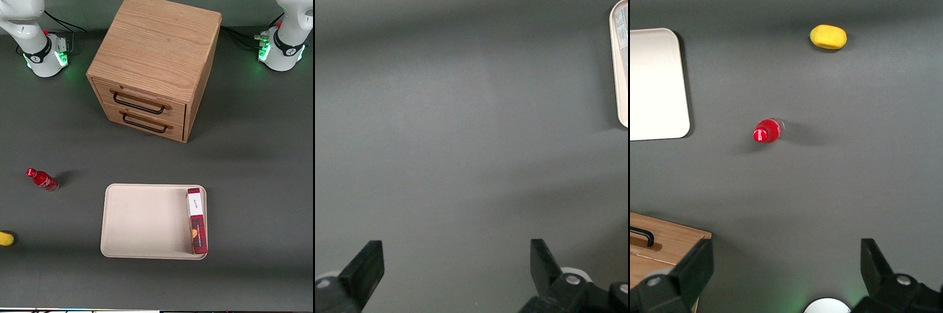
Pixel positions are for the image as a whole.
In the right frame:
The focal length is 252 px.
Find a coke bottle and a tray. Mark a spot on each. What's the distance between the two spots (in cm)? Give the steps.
Coke bottle: at (768, 130), depth ≈ 48.7 cm
Tray: at (633, 84), depth ≈ 63.5 cm
Difference across the image ≈ 38.6 cm
Depth difference = 63.5 − 48.7 = 14.8 cm
Straight-line distance = √(difference across the image² + depth difference²) = √(38.6² + 14.8²) = 41.3 cm
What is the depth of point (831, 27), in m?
0.57
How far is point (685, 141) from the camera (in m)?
0.66
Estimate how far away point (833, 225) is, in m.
0.70
